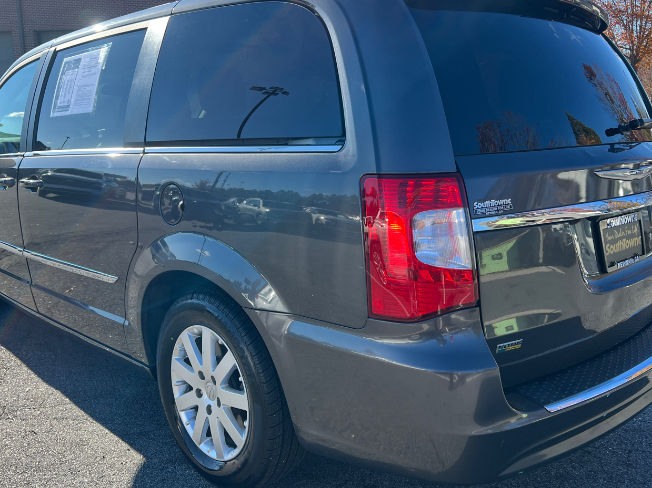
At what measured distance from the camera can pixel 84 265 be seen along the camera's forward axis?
2.92 m

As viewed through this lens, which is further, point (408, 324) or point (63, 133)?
point (63, 133)

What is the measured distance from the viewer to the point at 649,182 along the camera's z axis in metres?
2.28

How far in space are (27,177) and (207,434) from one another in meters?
1.82

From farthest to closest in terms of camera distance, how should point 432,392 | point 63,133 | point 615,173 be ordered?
point 63,133, point 615,173, point 432,392

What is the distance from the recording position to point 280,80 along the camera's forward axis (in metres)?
2.11

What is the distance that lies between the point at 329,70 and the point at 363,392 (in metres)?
1.03

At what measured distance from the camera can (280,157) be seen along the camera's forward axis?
6.66ft

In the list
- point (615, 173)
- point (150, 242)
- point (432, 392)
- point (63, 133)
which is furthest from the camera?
point (63, 133)

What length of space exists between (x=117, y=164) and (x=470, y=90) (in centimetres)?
158

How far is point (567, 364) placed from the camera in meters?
2.03

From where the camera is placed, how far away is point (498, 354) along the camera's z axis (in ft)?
5.93

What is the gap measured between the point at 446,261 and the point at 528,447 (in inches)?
24.2

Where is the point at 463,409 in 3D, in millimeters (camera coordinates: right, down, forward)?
(388, 469, 1701)

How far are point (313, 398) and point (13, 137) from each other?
2.72 m

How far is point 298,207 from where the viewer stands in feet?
6.35

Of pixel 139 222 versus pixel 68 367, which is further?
pixel 68 367

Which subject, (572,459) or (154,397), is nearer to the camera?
(572,459)

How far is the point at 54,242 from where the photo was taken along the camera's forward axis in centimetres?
309

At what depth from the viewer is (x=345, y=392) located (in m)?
1.88

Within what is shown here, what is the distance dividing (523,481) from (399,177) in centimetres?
153

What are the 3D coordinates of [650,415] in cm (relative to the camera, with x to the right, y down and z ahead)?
(162, 86, 303)

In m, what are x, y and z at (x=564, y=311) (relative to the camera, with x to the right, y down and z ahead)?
(0.77, 0.22, 1.96)
